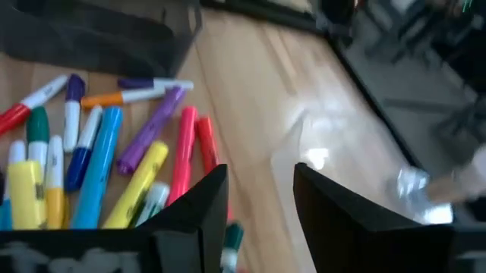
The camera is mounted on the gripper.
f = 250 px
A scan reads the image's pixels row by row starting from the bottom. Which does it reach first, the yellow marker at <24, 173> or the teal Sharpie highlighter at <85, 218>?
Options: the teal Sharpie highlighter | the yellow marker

the teal Sharpie highlighter

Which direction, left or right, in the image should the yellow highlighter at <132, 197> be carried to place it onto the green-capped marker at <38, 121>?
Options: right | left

left

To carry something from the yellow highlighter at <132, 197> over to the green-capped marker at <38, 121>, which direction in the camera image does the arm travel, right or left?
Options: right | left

left

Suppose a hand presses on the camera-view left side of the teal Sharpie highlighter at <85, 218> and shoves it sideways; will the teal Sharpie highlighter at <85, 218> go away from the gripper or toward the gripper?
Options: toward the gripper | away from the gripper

toward the gripper

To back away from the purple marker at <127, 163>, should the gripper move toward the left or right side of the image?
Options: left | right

right

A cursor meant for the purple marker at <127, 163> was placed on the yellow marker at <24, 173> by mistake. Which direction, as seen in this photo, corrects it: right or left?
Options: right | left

right

